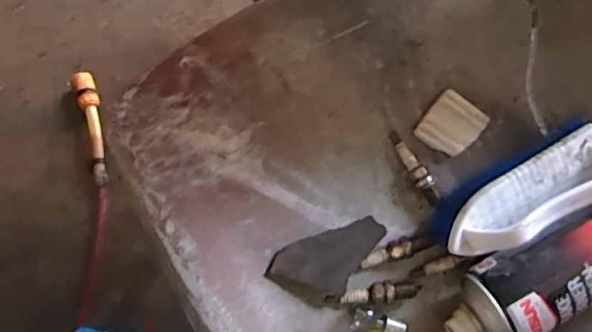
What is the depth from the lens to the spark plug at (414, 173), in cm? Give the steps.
Edges: (391, 131), (438, 202)
Physical size across the view ≈ 7.0 cm
Size in the image = √((438 − 391)² + (202 − 131)²) = 85 px
Focal length ≈ 560 px
Depth = focal length × physical size ÷ size in the image = 560 × 7.0 ÷ 85 = 46.1 cm
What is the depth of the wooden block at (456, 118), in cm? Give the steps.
Edges: (469, 101), (432, 148)
Physical size across the view ≈ 5.0 cm
Size in the image = √((469 − 432)² + (148 − 101)²) = 60 px
Depth = focal length × physical size ÷ size in the image = 560 × 5.0 ÷ 60 = 46.7 cm
